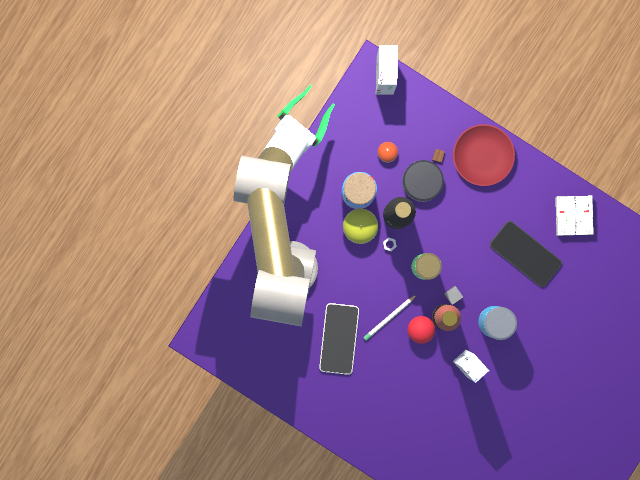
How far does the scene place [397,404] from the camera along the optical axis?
3165 millimetres

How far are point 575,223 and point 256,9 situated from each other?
1.168 metres

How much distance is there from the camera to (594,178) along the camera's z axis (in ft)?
12.779

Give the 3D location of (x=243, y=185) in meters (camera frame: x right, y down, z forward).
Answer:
(-0.141, -0.100, 2.799)

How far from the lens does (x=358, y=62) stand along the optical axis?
3.183 meters

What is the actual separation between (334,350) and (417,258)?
27.6cm

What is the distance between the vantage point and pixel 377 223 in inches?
123.31

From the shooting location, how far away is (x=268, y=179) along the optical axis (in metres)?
2.797

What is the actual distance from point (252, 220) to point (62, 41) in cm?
132.7

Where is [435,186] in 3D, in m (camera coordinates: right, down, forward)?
(0.239, -0.111, 3.141)

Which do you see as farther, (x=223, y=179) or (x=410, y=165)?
(x=223, y=179)

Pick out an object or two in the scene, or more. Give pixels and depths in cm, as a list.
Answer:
- phone (339, 338): 316.0 cm
- bottle (399, 212): 294.4 cm

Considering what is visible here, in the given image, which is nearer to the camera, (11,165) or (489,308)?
(489,308)

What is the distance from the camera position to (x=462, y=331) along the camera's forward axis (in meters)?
3.168

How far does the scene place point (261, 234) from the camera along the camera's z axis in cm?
276.2

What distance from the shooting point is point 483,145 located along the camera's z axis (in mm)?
3174

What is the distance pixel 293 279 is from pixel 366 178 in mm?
402
